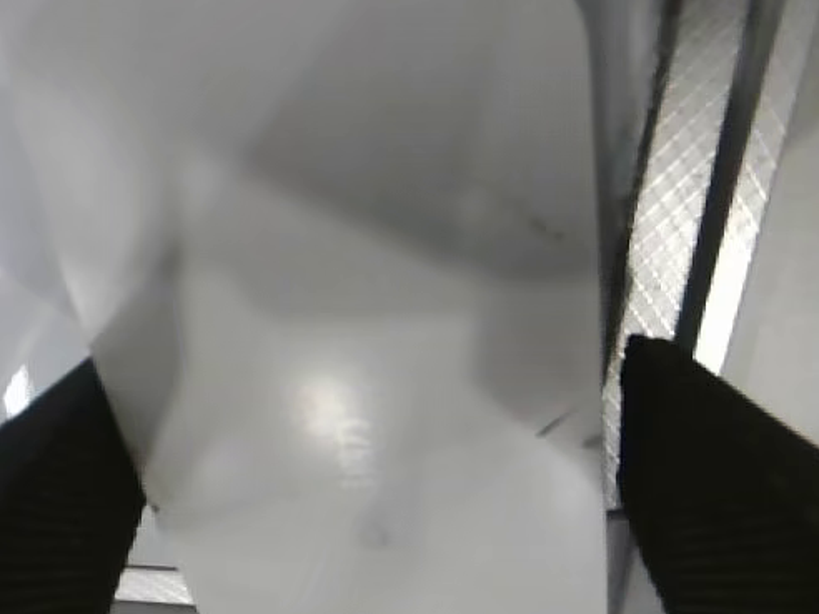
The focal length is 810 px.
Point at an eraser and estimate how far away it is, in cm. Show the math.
Pixel: (355, 272)
Endpoints: (74, 297), (595, 279)
Apparent span = √((595 - 74)² + (297 - 279)²) = 521 px
True span ≈ 6.5 cm
Depth = focal length · true span / apparent span = 810 · 6.5 / 521 = 10.1 cm
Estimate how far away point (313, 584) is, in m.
0.125
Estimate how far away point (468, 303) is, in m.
0.102
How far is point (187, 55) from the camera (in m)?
0.091
